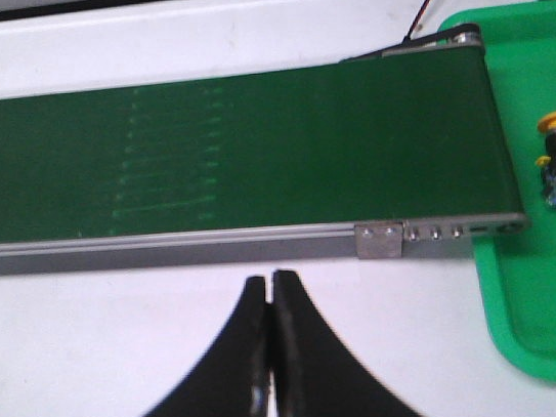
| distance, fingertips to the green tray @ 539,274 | 32.2 centimetres |
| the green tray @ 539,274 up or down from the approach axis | down |
